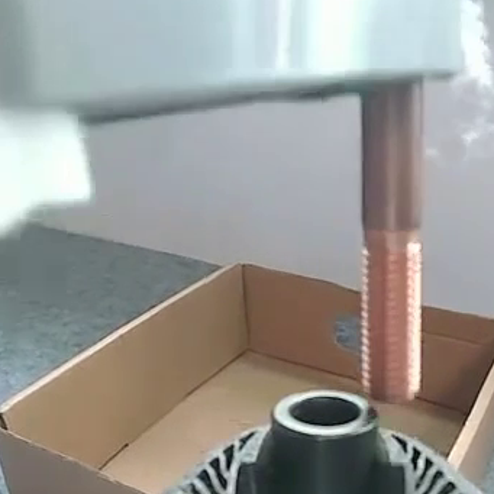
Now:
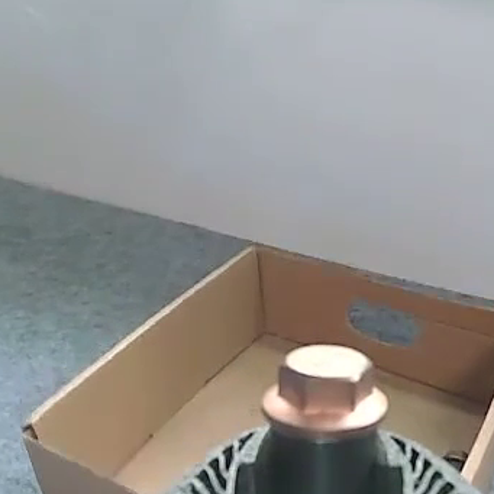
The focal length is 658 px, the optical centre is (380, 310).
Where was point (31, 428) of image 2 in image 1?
[0, 417]
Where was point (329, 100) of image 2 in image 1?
[315, 125]
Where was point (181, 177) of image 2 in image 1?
[167, 207]
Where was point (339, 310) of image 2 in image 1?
[324, 322]
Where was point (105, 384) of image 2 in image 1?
[81, 381]
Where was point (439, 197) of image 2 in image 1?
[423, 218]
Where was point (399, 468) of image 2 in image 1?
on the gripper
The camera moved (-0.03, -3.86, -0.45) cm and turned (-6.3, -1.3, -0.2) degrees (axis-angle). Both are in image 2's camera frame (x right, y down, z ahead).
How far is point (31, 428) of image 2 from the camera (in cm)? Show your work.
Match in image 1: (0, 417)
Lens distortion: small
Without the rotation = (0, 417) rotated by (6.3, 1.3, 0.2) degrees = (24, 342)
Parallax in y = 342 - 428 = -86 px
Pixels from centre = 342 - 310 = 32 px
Depth = (focal length * move down - pixels from centre * move ahead) / parallax = (658 * (-3.86) - 32 * (-0.45)) / (-86) = (-2539.88 - (-14.4)) / (-86) = -2525.48 / (-86) = 29.4 cm
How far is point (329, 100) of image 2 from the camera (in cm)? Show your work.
Match in image 1: (315, 125)
Lens distortion: small
Without the rotation = (315, 125) rotated by (6.3, 1.3, 0.2) degrees = (329, 44)
Parallax in y = 44 - 100 = -56 px
Pixels from centre = 44 - 310 = -266 px
Depth = (focal length * move down - pixels from centre * move ahead) / parallax = (658 * (-3.86) - (-266) * (-0.45)) / (-56) = (-2539.88 - 119.7) / (-56) = -2659.58 / (-56) = 47.5 cm
